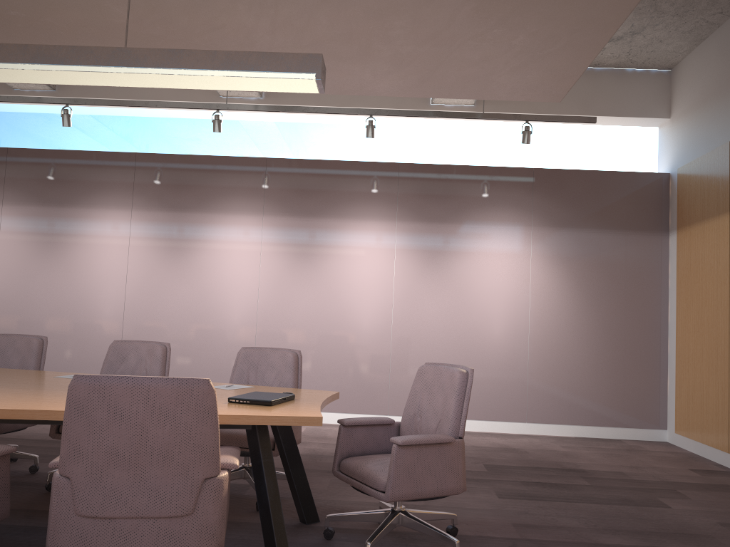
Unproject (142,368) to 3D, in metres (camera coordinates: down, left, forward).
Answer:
(0.68, 1.59, 4.52)

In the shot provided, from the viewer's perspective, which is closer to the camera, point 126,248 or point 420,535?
point 420,535

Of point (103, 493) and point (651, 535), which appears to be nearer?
point (103, 493)

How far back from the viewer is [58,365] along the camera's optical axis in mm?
7317

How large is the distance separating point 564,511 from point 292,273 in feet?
13.6

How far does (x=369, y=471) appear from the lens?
3.18 m

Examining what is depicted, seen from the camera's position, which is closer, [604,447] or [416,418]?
[416,418]

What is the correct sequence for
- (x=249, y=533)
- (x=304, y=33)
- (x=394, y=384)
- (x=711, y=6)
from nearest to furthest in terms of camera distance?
1. (x=249, y=533)
2. (x=304, y=33)
3. (x=711, y=6)
4. (x=394, y=384)

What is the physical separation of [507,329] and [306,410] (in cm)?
468

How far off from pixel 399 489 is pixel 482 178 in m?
4.97

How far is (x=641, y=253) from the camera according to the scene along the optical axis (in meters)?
7.20

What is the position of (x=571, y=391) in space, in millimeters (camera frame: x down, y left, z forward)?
(1326, -2319, 7104)

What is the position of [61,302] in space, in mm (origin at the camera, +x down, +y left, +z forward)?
(337, 3536, 7369)

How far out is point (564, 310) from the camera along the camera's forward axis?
283 inches

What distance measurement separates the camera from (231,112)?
7.82 m

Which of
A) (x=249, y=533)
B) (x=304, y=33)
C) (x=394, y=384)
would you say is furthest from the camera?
(x=394, y=384)

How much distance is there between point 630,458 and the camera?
5991 mm

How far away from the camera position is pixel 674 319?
6.98 meters

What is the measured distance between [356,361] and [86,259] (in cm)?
337

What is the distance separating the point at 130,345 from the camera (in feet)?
15.1

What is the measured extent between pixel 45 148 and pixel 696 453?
8195mm

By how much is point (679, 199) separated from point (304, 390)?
5265mm

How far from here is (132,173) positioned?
7462 mm
